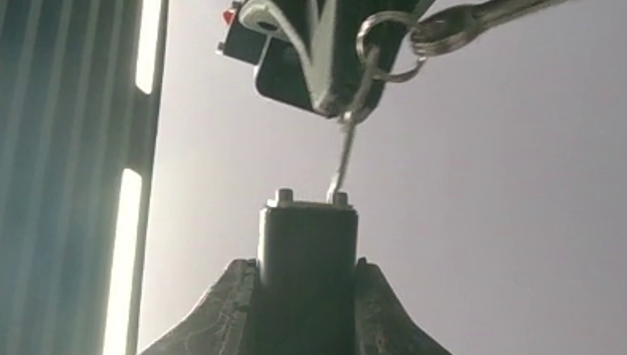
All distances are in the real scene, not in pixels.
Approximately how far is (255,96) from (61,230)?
75.94 inches

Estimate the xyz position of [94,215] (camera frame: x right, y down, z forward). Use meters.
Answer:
(-0.924, 0.163, 2.908)

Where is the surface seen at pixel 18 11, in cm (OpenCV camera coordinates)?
(-112.3, -62.9, 262.4)

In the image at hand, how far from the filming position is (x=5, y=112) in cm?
249.0

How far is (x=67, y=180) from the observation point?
9.097 ft

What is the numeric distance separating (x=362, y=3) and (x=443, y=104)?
30.17 inches

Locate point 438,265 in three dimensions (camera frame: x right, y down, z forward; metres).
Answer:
(0.150, 0.105, 0.825)

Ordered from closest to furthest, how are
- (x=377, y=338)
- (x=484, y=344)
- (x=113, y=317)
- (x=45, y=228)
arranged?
(x=377, y=338), (x=484, y=344), (x=45, y=228), (x=113, y=317)

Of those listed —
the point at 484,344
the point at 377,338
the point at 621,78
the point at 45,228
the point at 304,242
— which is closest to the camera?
the point at 377,338

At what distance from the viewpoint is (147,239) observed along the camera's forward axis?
3.244ft

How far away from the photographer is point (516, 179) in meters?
0.831

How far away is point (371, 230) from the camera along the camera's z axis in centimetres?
87.2

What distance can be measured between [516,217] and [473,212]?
0.167ft

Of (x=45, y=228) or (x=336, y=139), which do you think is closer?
(x=336, y=139)

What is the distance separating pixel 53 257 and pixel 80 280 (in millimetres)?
182

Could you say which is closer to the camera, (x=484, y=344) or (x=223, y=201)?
(x=484, y=344)

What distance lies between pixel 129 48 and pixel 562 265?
2.871 m

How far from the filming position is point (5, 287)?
7.833 ft

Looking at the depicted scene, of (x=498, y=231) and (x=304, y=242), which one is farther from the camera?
(x=498, y=231)

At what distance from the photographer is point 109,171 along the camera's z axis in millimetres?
3025

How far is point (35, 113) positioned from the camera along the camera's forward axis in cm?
264.6

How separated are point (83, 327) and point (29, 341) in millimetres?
302

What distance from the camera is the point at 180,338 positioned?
3.78 inches
